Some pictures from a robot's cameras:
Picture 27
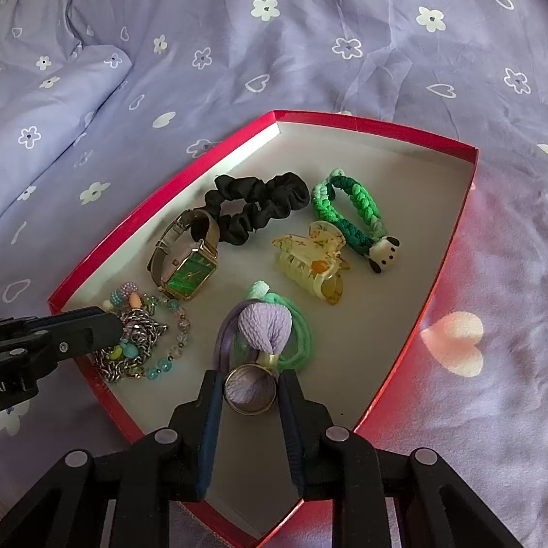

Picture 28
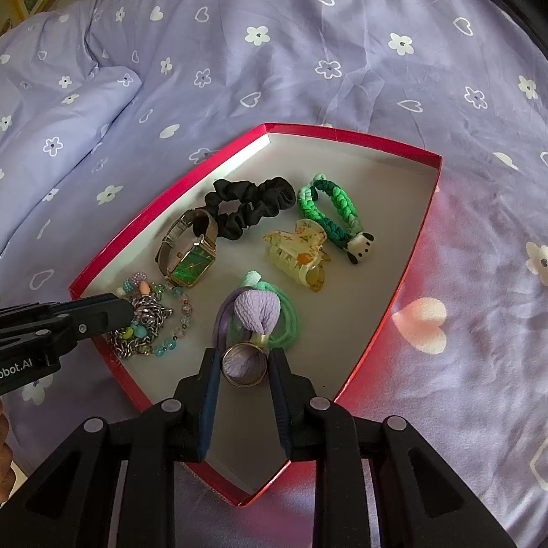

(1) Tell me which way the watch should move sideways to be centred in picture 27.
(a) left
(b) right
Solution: b
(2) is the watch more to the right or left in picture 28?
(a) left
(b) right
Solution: a
